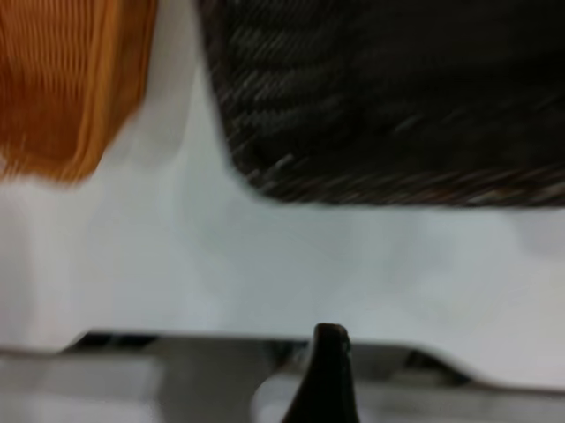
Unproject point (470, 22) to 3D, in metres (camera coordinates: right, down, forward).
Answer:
(0.102, -0.103, 0.288)

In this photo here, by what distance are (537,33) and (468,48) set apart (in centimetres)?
3.4

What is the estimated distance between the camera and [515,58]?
0.281 meters

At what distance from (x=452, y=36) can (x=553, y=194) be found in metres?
0.120

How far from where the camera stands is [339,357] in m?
0.108

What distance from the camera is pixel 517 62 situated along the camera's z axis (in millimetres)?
280

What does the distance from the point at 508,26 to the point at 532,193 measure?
4.31 inches

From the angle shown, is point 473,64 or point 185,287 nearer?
point 473,64

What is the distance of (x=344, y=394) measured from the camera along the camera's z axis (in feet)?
0.315

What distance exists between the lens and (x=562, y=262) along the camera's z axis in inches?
11.01

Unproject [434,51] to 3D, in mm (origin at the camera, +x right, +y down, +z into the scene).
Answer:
(87, -91, 299)

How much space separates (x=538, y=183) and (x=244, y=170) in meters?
0.140

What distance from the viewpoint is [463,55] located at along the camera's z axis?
29.3 centimetres

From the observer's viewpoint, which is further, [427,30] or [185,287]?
[185,287]

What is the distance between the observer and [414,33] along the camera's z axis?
0.995ft

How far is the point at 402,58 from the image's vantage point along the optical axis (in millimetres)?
309
